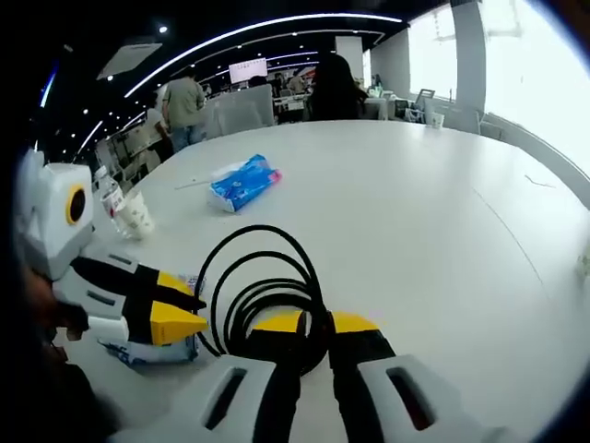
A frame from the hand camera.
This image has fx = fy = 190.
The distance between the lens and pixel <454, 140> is 64cm.
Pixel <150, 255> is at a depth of 26cm.
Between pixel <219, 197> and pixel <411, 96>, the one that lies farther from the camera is pixel <411, 96>.
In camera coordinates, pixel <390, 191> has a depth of 33cm.
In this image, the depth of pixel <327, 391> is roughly 12cm.
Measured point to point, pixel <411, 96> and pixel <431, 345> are 462cm apart.
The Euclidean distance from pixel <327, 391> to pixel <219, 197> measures 33cm.
